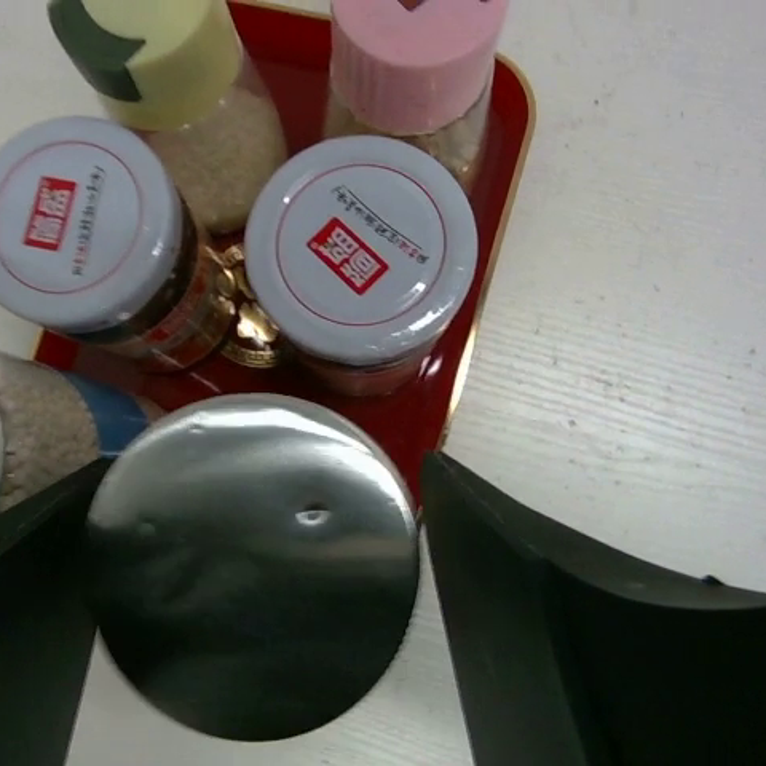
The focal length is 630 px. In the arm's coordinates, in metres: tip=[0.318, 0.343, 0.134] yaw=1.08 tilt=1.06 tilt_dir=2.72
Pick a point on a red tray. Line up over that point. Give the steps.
Red tray: pixel (286, 43)
Where the gripper would land: (270, 469)
Offset right in the picture ≈ -0.006 m (measured in the arm's xy plane; from this camera angle, the point appears right of the landing spot)
Offset up in the picture ≈ 0.189 m
Picture right, in the arm's axes = (cos(yaw), sin(yaw)) = (cos(1.08), sin(1.08)) = (0.471, 0.882)
Picture up, in the arm's axes = (-sin(yaw), cos(yaw)) = (-0.882, 0.471)
Move = offset right × picture right + offset up × picture up = -0.006 × (0.471, 0.882) + 0.189 × (-0.882, 0.471) = (-0.170, 0.084) m
Goal = tip + move = (0.318, 0.343) + (-0.170, 0.084) = (0.148, 0.427) m
Distance to move = √((-0.170)² + 0.084²) = 0.190 m
Lined up to begin with (within 0.02 m)? 0.190 ≥ 0.02, so no
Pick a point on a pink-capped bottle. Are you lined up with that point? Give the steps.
Pink-capped bottle: pixel (410, 59)
Where the gripper would land: (270, 469)
Offset right in the picture ≈ 0.038 m
Offset up in the picture ≈ 0.102 m
Picture right, in the arm's axes = (cos(yaw), sin(yaw)) = (cos(1.08), sin(1.08)) = (0.471, 0.882)
Picture up, in the arm's axes = (-sin(yaw), cos(yaw)) = (-0.882, 0.471)
Move = offset right × picture right + offset up × picture up = 0.038 × (0.471, 0.882) + 0.102 × (-0.882, 0.471) = (-0.072, 0.082) m
Goal = tip + move = (0.318, 0.343) + (-0.072, 0.082) = (0.246, 0.425) m
Distance to move = √((-0.072)² + 0.082²) = 0.109 m
Lined up (within 0.02 m)? 0.109 ≥ 0.02, so no
